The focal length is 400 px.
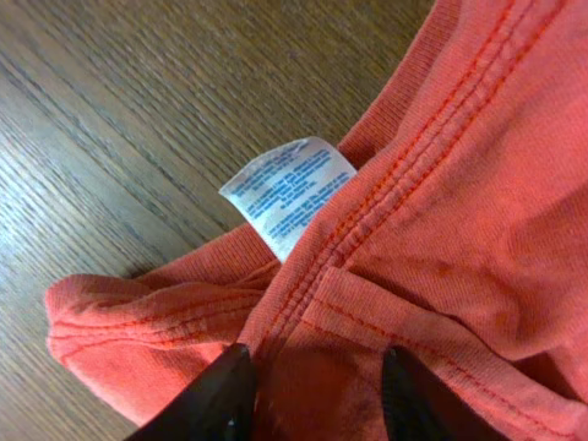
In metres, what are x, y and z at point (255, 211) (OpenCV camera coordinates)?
(-0.011, -0.003, 0.114)

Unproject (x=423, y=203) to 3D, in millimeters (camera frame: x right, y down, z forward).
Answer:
(30, -4, 90)

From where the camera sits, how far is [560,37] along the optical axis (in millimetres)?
68

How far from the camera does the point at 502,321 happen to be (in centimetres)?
8.9

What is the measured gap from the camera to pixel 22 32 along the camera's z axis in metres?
0.128

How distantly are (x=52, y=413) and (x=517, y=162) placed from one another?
0.161 metres

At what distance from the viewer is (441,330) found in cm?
9.3

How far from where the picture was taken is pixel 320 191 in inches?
4.26

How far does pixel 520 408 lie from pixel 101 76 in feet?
0.491

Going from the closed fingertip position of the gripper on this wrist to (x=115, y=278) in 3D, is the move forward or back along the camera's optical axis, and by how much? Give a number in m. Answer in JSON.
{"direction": "forward", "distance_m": 0.024}

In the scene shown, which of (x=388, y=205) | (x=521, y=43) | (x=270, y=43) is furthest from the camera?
(x=270, y=43)

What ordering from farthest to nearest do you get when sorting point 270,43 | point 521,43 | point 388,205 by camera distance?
point 270,43, point 388,205, point 521,43

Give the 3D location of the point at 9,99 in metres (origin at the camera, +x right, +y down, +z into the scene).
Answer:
(-0.090, -0.038, 0.130)

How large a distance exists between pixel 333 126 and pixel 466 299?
0.060m

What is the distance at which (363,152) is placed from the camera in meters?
0.113

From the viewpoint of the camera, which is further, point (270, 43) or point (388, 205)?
point (270, 43)

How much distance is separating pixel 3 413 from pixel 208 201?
0.104m

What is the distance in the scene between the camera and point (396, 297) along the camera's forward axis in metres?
0.094

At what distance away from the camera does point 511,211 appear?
8.5 centimetres

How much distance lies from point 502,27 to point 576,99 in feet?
0.065

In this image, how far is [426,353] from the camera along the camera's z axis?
94 mm

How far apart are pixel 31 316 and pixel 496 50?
15.4 centimetres

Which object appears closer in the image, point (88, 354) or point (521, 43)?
point (521, 43)

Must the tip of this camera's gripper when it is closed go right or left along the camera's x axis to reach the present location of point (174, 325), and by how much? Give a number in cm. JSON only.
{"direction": "left", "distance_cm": 3.4}

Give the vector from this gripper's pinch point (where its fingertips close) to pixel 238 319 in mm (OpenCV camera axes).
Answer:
(-19, -9, 9)

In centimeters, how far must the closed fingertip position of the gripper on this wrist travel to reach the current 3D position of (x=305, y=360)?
0.4

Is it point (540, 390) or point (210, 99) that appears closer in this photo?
point (540, 390)
